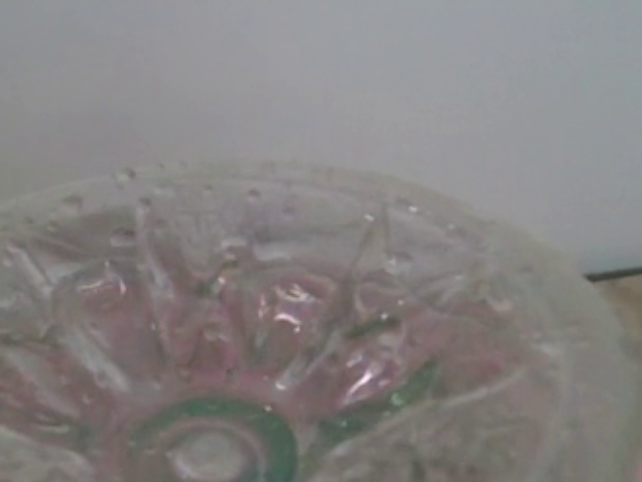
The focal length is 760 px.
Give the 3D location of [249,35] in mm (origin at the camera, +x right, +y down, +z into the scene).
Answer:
(-37, -105, 400)

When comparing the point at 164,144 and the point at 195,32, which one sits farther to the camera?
the point at 164,144

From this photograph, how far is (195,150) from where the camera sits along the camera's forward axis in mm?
445

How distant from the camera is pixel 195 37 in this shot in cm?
39.1

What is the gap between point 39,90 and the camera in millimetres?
383

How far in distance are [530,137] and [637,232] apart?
18.8 centimetres

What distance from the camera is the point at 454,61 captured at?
0.457 metres

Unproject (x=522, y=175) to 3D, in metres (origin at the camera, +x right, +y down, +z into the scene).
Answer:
(0.138, -0.044, 0.555)

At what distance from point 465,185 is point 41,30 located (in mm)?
302

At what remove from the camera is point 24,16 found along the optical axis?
352 millimetres

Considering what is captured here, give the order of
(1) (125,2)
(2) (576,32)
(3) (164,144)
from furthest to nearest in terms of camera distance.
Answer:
(2) (576,32), (3) (164,144), (1) (125,2)

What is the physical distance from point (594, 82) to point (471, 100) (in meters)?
0.083

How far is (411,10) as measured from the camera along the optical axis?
0.422m

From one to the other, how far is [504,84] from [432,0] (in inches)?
3.42

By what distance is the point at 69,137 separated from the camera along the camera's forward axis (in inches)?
16.13

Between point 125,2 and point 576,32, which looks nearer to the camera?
point 125,2

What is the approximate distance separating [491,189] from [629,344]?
0.176 meters

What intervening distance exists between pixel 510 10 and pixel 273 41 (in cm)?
13.4

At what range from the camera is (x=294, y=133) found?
0.458m

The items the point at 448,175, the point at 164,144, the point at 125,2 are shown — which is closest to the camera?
the point at 125,2

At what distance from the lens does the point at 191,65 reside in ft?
1.317

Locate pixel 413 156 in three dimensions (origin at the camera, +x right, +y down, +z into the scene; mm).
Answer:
(58, -53, 504)

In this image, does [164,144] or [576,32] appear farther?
[576,32]
